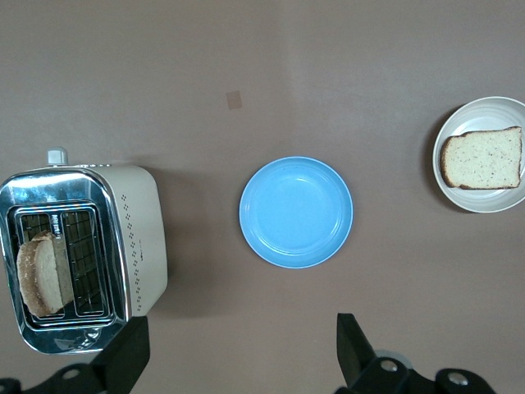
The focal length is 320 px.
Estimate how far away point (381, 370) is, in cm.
10.2
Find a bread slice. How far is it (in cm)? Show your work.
Location: (480, 160)
Edges: (479, 131), (483, 189)
Size in pixels = sqrt((483 - 479)**2 + (189 - 131)**2) = 58 px
Actual size ~ 10.2 cm
Depth = focal length * actual size / size in pixels = 320 * 10.2 / 58 = 56.3 cm
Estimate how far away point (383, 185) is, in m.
0.575
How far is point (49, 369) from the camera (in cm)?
62.0
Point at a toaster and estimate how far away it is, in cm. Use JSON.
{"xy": [101, 208], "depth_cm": 39.9}
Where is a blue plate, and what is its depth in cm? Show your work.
Location: (296, 211)
Edges: (239, 212), (352, 212)
Size in pixels = 352 - 239 = 113 px
Actual size ~ 19.9 cm
Depth = focal length * actual size / size in pixels = 320 * 19.9 / 113 = 56.4 cm
